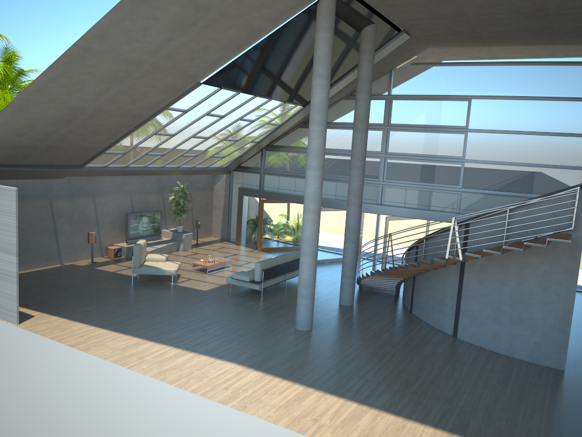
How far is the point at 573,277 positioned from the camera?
30.9 feet

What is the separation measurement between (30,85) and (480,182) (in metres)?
12.0

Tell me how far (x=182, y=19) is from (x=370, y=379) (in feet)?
23.5

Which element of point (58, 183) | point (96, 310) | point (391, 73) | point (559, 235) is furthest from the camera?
point (391, 73)

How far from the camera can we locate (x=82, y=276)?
14.0m

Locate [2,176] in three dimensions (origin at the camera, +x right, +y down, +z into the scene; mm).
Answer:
(-7074, -1039, 12362)

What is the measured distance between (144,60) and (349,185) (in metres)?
5.61

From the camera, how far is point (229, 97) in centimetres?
1305

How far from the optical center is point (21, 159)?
40.0 feet

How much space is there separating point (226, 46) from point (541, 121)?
9221 millimetres

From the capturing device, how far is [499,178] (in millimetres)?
14763

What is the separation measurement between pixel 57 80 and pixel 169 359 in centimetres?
557

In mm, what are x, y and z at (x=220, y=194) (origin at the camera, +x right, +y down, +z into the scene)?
(-2898, -974, 20808)

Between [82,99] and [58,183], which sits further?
[58,183]

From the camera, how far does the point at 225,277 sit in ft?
48.6

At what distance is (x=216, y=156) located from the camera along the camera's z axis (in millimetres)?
17661

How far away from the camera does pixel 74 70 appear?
931 cm

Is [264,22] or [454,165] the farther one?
[454,165]

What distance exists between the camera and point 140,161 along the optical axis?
50.3 ft

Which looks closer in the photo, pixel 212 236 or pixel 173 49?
pixel 173 49

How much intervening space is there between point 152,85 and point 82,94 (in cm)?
147

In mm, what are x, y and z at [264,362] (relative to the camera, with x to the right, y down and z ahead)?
(-490, 2604, 9147)

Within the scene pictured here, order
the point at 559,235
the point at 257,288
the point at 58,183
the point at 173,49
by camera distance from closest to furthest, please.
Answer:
the point at 559,235 → the point at 173,49 → the point at 257,288 → the point at 58,183
